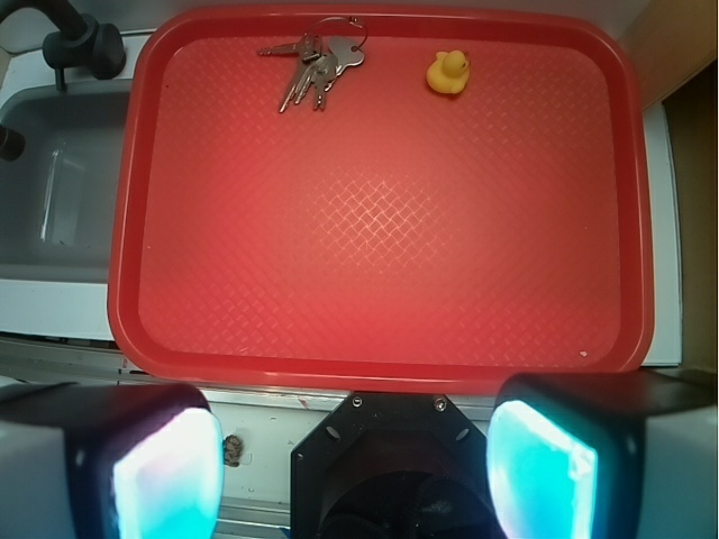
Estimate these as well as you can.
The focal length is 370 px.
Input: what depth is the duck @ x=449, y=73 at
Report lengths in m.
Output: The duck @ x=449, y=73 is at a depth of 0.279m.
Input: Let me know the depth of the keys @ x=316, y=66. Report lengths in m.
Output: In camera coordinates, the keys @ x=316, y=66 has a depth of 0.304m.
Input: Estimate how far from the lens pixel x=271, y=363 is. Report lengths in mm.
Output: The z-distance from the camera to pixel x=271, y=363 is 277mm.
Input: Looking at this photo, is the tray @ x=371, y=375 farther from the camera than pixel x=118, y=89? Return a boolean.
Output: false
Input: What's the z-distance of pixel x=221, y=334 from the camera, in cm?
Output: The range from the camera to pixel x=221, y=334 is 28.5cm.
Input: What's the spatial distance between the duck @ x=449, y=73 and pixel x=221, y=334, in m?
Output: Measured in 3D, the distance from the duck @ x=449, y=73 to pixel x=221, y=334 is 0.268m.
